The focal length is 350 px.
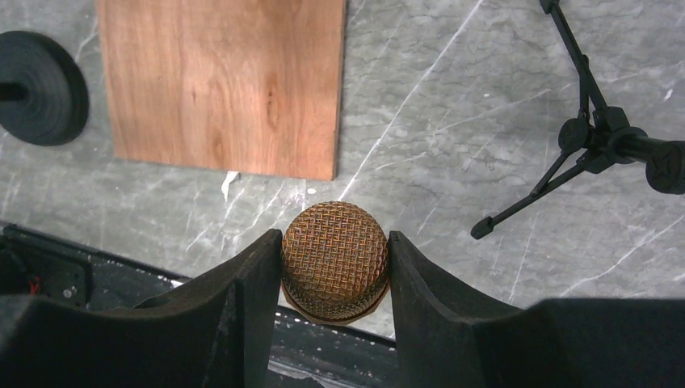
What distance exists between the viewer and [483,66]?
0.276 meters

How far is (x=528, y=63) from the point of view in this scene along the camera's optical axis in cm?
27.0

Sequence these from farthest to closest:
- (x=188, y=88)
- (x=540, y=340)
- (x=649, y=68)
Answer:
(x=188, y=88) > (x=649, y=68) > (x=540, y=340)

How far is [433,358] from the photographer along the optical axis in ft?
0.214

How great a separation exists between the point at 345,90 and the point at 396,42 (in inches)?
2.22

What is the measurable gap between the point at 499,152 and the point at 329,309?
0.224 m

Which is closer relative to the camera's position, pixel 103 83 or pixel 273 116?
pixel 273 116

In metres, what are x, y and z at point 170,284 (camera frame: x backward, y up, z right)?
(-0.391, -0.103, -0.200)

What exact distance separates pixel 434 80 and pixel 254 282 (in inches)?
9.42

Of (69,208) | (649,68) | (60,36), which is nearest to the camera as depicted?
(649,68)

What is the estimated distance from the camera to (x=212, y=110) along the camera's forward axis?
1.026 feet

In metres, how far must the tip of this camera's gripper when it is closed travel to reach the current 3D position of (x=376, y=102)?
0.179

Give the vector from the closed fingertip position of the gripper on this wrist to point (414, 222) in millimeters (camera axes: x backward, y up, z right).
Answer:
(-172, -9, 66)

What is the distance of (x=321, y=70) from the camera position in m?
0.287

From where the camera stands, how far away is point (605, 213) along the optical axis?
29.0 cm

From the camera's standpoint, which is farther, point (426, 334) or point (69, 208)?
point (69, 208)

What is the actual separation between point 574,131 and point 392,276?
0.583 ft

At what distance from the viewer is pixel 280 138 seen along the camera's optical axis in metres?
0.309

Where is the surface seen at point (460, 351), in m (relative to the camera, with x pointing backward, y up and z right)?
(-0.053, -0.024, 0.017)

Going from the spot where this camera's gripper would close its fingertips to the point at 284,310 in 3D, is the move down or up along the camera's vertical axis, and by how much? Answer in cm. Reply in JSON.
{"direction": "down", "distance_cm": 10.8}

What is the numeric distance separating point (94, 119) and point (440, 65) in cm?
34.1

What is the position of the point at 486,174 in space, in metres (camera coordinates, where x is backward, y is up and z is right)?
(-0.299, 0.016, 0.118)

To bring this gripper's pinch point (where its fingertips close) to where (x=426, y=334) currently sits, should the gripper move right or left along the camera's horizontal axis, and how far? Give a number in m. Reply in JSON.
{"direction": "right", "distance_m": 0.021}

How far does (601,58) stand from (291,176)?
0.263m

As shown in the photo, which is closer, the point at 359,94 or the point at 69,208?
the point at 359,94

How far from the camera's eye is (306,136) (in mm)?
304

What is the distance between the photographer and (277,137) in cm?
30.9
